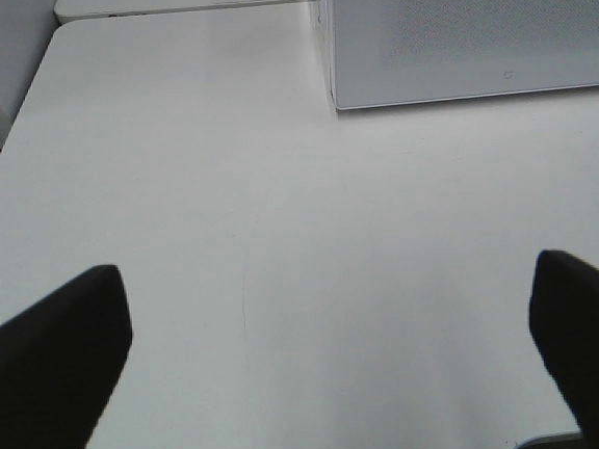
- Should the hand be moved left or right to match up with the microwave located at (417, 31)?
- right
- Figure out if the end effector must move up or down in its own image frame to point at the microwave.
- up
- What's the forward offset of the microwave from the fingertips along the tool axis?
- 0.373m
